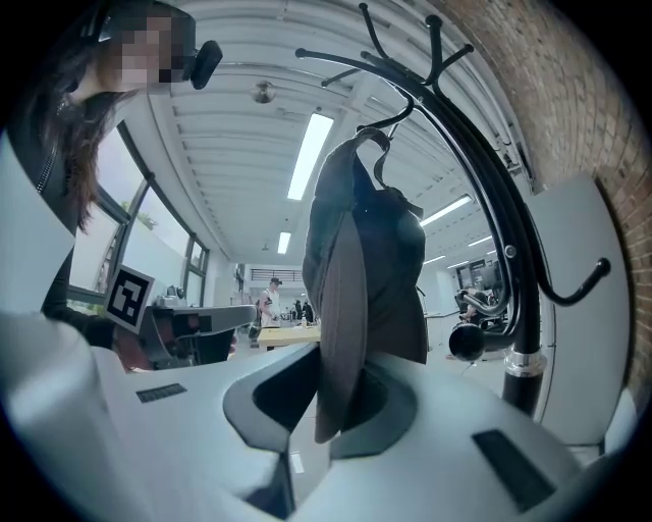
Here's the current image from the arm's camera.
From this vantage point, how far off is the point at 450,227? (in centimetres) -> Its depth is about 317.5 cm.
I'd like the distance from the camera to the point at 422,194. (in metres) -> Roughly 2.405 m.
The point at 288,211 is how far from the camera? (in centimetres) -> Roughly 275.5 cm.
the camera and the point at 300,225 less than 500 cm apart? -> yes
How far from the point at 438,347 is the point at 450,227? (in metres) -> approx 2.802 m
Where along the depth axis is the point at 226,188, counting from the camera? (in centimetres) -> Around 198.1 cm.
